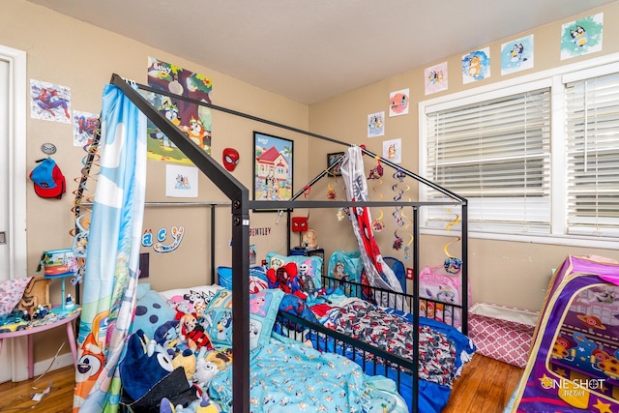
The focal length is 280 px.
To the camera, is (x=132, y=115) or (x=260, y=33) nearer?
(x=132, y=115)

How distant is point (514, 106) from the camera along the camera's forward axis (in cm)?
215

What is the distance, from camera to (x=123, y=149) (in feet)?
3.36

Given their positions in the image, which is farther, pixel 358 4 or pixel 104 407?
pixel 358 4

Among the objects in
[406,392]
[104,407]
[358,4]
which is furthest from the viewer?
[358,4]

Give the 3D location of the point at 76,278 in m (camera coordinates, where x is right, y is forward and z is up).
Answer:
(-1.33, 1.59, -0.41)

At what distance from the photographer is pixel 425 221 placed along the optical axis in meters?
2.59

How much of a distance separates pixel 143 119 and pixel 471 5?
2.01 meters

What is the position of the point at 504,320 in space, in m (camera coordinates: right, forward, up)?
(1.43, 2.03, -0.84)

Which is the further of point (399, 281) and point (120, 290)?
point (399, 281)

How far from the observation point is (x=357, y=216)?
2529mm

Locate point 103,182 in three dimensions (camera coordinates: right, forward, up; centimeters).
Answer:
(-74, 100, 9)

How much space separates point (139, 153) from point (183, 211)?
145 cm

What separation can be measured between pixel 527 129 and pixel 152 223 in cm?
298

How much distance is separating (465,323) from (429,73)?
2097 mm

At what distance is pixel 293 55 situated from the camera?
2.36 metres

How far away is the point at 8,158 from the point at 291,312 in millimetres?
2007

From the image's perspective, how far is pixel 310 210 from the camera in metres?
3.49

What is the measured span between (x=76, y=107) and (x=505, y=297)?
3403 mm

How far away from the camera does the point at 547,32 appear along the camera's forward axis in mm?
1954

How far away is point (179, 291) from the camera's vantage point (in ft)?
6.93

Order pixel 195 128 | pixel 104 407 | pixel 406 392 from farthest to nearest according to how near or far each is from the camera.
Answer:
pixel 195 128 → pixel 406 392 → pixel 104 407

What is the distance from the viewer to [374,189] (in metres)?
2.92
